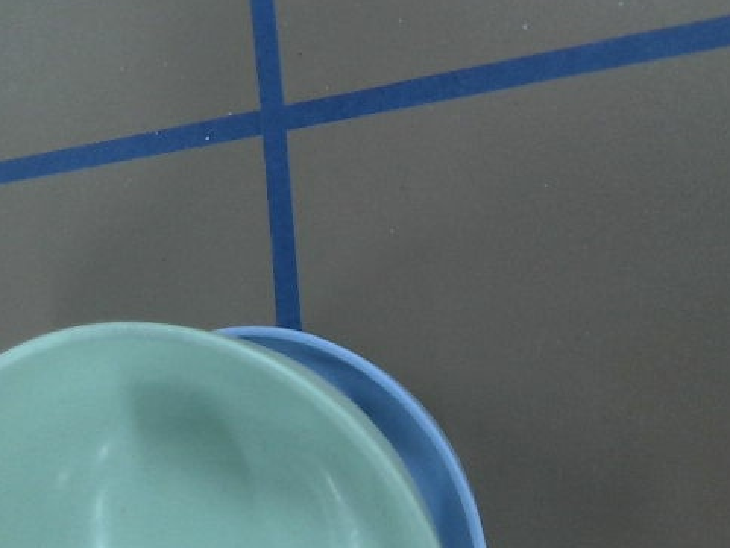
the green bowl at (161, 491) or the spot at (126, 190) nearer to camera -> green bowl at (161, 491)
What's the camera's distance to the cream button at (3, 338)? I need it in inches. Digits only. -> Cream button not found
